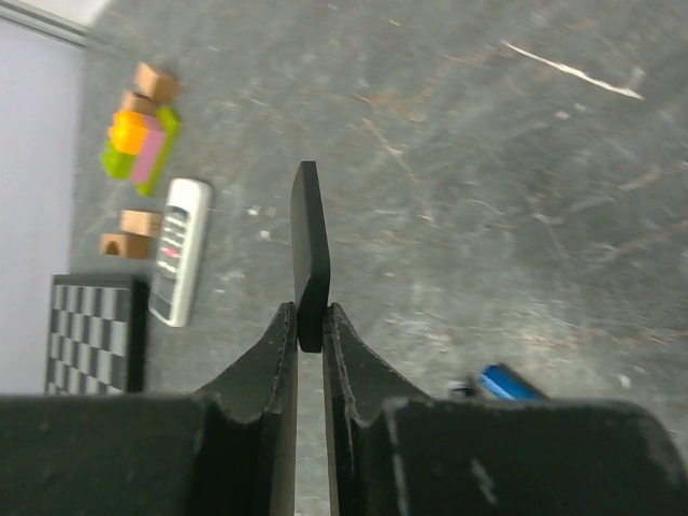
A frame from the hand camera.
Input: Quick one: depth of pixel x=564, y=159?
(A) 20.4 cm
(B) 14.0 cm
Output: A
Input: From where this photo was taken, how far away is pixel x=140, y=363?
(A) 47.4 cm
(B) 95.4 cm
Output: A
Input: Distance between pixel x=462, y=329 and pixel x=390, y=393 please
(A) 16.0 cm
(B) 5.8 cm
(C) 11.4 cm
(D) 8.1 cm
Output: A
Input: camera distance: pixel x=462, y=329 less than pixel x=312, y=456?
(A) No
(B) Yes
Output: B
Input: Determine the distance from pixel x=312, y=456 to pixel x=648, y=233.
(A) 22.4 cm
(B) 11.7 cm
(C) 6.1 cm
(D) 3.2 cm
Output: A
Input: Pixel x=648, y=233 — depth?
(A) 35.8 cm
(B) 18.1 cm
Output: B
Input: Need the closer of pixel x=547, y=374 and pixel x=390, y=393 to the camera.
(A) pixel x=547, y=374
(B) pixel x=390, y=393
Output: B
